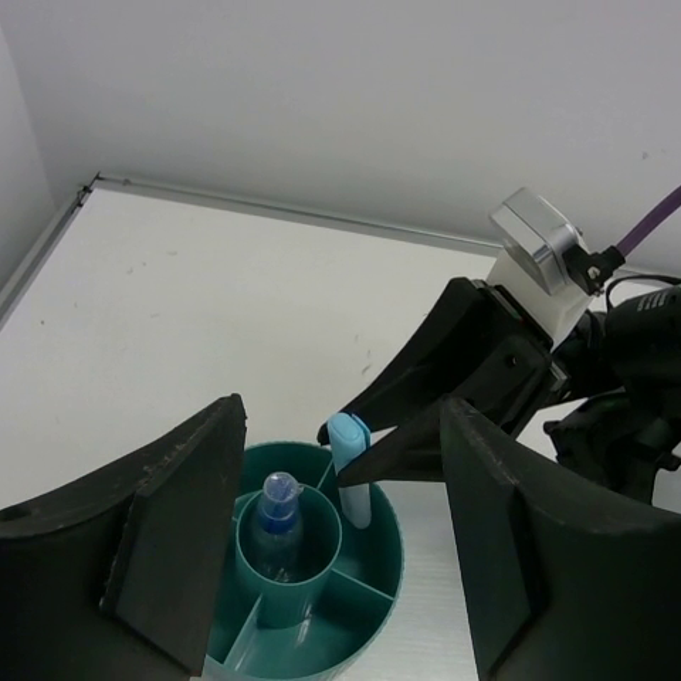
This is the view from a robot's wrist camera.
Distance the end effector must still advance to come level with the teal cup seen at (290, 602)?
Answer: 1.1 centimeters
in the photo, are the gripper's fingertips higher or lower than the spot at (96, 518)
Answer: higher
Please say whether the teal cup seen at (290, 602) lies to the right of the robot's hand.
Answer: no
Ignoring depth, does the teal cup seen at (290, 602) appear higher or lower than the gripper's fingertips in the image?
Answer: lower
